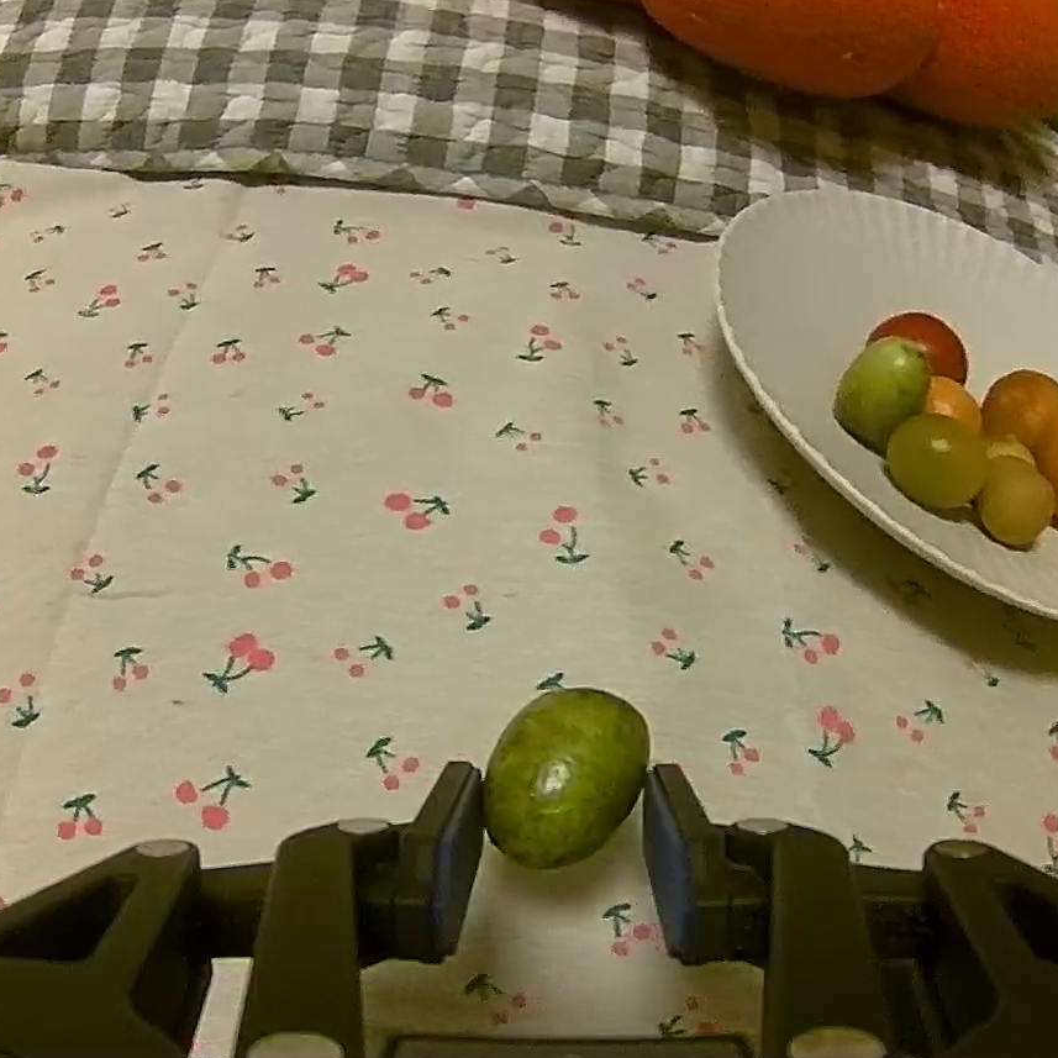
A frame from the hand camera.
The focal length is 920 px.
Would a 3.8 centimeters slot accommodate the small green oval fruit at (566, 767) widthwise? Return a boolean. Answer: True
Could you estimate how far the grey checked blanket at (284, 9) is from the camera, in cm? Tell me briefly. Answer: Close to 31.6 centimeters.
